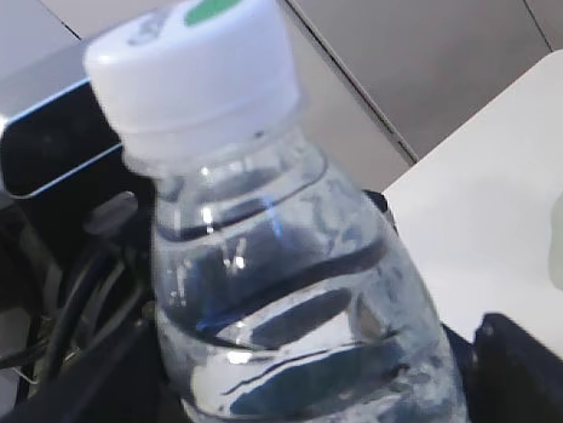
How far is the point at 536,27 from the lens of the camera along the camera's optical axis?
1.326m

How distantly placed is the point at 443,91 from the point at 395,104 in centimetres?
12.4

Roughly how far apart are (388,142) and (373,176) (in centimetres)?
8.3

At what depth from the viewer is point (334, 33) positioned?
1.168 m

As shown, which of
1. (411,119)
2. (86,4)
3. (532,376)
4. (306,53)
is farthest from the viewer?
(411,119)

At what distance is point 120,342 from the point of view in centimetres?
10.5

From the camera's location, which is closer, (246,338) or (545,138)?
(246,338)

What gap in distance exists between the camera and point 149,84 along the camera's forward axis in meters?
0.095

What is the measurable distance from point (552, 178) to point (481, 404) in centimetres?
58.1

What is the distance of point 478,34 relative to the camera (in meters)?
1.284

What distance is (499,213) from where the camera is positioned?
649 millimetres

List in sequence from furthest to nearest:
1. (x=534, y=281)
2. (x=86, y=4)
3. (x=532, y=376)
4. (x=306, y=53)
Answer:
(x=306, y=53)
(x=86, y=4)
(x=534, y=281)
(x=532, y=376)

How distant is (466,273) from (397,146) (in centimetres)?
73.2

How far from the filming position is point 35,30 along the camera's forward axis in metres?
1.096

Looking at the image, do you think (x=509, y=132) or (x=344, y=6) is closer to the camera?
(x=509, y=132)

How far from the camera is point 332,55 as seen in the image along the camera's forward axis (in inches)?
47.01

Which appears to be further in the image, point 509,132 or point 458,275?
point 509,132

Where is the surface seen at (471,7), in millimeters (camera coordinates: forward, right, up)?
(1252, 406, 435)

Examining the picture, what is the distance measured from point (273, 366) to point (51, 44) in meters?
1.138

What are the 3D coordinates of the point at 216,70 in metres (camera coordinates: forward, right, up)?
(0.095, -0.010, 0.022)

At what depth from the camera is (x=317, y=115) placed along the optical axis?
4.057 feet

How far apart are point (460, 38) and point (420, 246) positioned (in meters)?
0.741

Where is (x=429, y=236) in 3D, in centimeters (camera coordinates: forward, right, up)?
(70.2, 17.7, -3.0)
